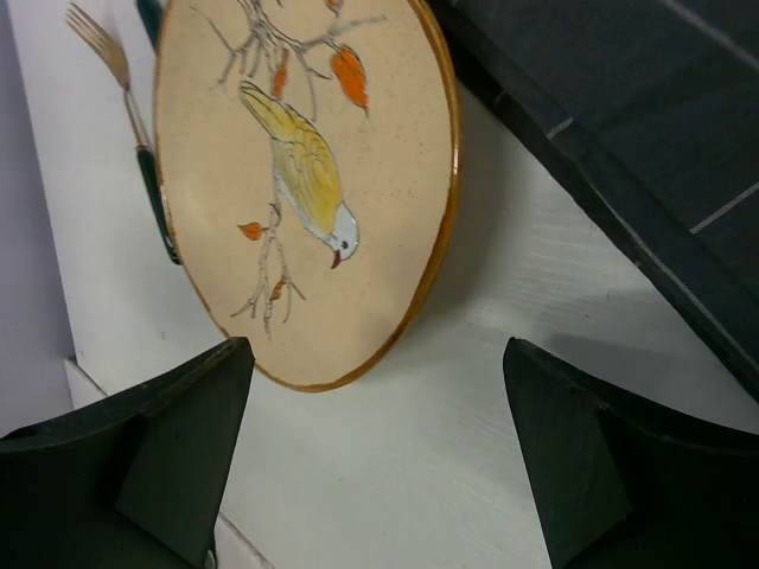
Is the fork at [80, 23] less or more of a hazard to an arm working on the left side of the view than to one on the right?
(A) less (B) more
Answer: B
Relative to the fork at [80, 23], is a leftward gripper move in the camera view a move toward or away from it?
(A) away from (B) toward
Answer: B
